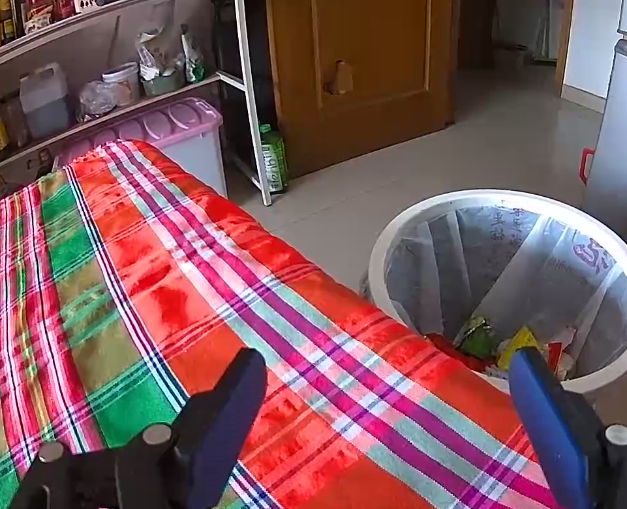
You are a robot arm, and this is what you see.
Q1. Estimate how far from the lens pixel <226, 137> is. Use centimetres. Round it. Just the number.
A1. 147

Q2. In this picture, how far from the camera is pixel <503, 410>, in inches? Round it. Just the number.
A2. 6

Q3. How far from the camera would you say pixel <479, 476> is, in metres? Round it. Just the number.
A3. 0.14

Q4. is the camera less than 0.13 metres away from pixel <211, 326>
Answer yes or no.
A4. no

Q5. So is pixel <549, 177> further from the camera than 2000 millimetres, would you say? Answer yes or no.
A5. no

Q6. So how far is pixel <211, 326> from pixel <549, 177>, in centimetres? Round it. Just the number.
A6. 145

